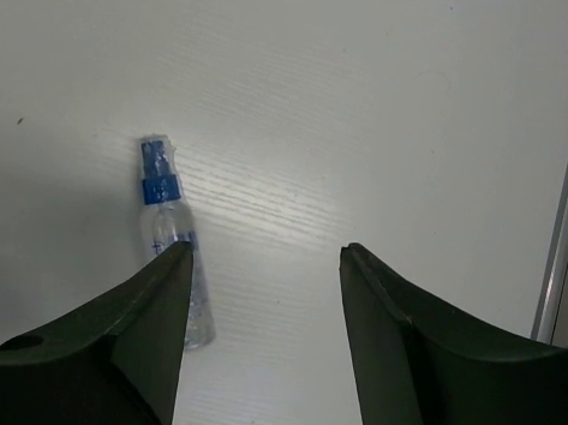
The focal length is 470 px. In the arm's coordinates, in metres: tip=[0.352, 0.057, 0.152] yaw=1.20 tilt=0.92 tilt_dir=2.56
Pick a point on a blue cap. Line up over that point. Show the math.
Blue cap: pixel (160, 179)
Going straight down, the gripper lands at: (201, 223)
Offset right in the picture ≈ -0.026 m
Offset up in the picture ≈ 0.028 m
Picture right, in the arm's axes = (cos(yaw), sin(yaw)) = (cos(1.20), sin(1.20)) = (0.362, 0.932)
Picture up, in the arm's axes = (-sin(yaw), cos(yaw)) = (-0.932, 0.362)
Move = offset right · picture right + offset up · picture up = -0.026 · (0.362, 0.932) + 0.028 · (-0.932, 0.362) = (-0.036, -0.014) m
Goal = tip + move = (0.352, 0.057) + (-0.036, -0.014) = (0.316, 0.043) m
Length of the move = √((-0.036)² + (-0.014)²) = 0.039 m
Lined up before moving (within 0.02 m)? 0.039 ≥ 0.02, so no
